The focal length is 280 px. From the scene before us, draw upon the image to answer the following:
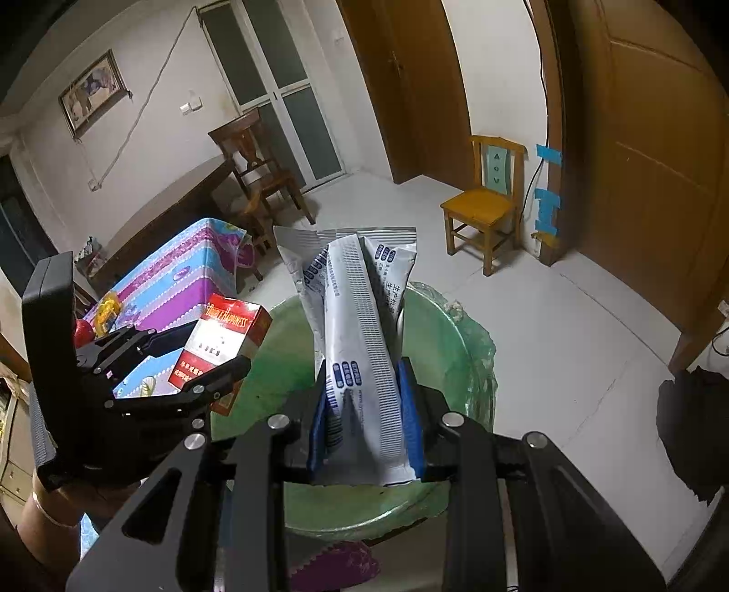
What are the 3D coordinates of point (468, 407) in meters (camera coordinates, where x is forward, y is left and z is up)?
(0.162, -0.065, -0.068)

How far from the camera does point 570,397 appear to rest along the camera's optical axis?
0.671 meters

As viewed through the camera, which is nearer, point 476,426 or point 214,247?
point 476,426

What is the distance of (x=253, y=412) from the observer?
0.260 metres

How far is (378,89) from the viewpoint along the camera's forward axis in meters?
1.421

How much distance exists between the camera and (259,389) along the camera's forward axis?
10.86 inches

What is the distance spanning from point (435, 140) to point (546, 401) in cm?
157.3

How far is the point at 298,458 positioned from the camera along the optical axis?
66 mm

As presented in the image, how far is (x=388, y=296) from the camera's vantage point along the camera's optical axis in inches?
5.06

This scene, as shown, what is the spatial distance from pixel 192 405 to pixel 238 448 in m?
0.080

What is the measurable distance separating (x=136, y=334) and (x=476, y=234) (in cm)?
130.9

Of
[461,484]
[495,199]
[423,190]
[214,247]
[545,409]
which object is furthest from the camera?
[423,190]

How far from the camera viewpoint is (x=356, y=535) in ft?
0.424

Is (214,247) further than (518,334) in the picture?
No

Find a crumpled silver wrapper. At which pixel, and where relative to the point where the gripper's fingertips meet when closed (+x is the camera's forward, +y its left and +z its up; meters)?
[359,346], offset (-0.018, 0.004, 0.019)

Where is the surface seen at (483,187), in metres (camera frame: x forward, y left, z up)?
(1.097, -0.521, 0.511)

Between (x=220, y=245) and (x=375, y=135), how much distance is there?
5.559ft

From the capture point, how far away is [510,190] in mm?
985

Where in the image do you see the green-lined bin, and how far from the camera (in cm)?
(460,346), 19.3 cm
